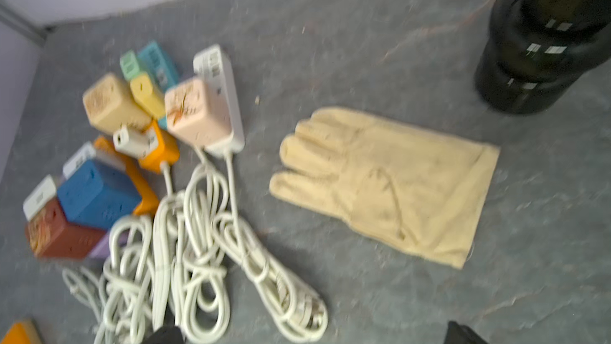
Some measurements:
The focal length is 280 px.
If this photo were flipped upside down, would the cream glove appear above the red cube socket?
a) yes
b) no
b) no
If a line-scan sensor read this frame column by column starting from the left edge, which would it capture first, the cream glove or the red cube socket?
a) the cream glove
b) the red cube socket
b) the red cube socket
With a barrier placed midway between the red cube socket and the cream glove, which side of it in the image, left or right, would the arm reach to grab the red cube socket?
a) right
b) left
b) left
